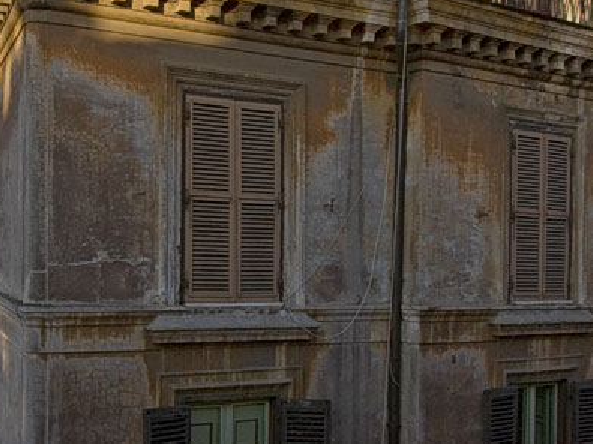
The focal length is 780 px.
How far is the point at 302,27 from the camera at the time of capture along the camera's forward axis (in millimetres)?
7856

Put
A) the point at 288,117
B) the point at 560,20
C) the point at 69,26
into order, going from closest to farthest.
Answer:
the point at 69,26 < the point at 288,117 < the point at 560,20

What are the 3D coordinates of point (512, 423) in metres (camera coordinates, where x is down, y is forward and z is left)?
(2.29, 9.38, -2.38)

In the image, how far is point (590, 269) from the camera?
10.4m

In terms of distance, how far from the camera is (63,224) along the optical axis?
658 cm

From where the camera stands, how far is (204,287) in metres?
7.46

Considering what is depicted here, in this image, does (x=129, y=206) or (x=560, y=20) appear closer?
(x=129, y=206)

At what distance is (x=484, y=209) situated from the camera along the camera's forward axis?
361 inches

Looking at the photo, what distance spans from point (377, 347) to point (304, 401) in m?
1.08

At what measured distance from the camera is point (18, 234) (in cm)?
692

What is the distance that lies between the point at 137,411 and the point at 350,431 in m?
2.47

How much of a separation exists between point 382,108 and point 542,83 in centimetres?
232

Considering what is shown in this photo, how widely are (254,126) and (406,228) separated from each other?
2.06 m

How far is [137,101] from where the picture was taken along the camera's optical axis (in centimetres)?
700

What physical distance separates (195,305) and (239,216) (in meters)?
0.98

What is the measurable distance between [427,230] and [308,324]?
1.70 meters

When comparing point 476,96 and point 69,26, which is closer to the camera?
point 69,26

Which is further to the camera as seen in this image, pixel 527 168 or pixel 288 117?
pixel 527 168

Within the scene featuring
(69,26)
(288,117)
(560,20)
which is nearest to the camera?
(69,26)

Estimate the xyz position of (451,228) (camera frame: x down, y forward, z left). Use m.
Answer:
(0.08, 8.84, -1.61)

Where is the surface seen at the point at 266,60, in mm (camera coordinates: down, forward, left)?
(-1589, 7766, 318)

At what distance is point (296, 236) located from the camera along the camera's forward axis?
26.1 ft

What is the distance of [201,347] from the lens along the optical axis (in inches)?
288
